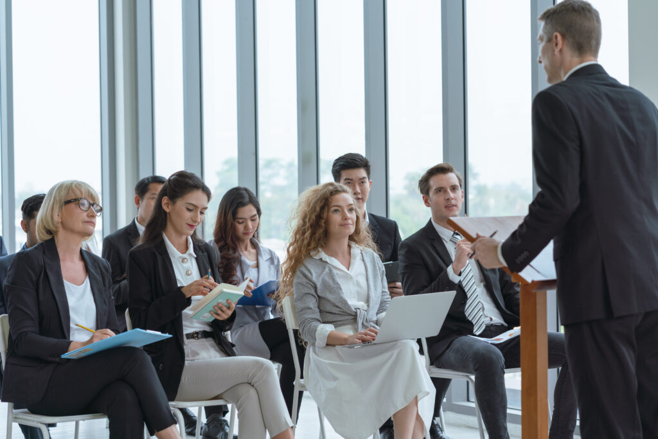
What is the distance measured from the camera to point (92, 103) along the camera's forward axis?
15.3 metres

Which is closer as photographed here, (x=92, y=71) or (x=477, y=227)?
(x=477, y=227)

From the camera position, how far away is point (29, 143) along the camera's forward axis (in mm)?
15250

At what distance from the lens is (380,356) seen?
6.48 meters

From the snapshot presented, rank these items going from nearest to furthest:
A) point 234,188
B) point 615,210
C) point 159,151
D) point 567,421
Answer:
point 615,210 → point 567,421 → point 234,188 → point 159,151

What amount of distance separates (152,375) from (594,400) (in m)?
2.19

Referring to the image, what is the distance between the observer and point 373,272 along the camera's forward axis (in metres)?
7.29

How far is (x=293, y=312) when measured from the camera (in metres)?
7.09

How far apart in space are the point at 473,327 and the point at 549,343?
1.45ft

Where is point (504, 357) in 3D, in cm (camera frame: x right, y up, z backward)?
(84, -67, -698)

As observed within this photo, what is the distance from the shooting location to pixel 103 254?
9492mm

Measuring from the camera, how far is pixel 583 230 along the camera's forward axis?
4.20 m

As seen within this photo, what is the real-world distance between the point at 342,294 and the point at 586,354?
113 inches

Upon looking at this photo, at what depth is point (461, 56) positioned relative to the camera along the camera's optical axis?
30.2 feet

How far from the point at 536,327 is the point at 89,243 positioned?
662 centimetres

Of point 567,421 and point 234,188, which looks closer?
point 567,421

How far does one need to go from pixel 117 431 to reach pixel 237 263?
10.8 ft

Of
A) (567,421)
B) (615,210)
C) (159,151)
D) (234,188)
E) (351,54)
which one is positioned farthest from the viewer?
(159,151)

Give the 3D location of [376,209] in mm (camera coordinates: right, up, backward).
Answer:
(339, 68, -10234)

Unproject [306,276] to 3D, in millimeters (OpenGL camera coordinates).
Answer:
(-111, -277, -7020)

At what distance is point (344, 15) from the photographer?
10.8 metres

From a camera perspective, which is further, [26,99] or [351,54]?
[26,99]

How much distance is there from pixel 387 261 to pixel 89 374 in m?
3.38
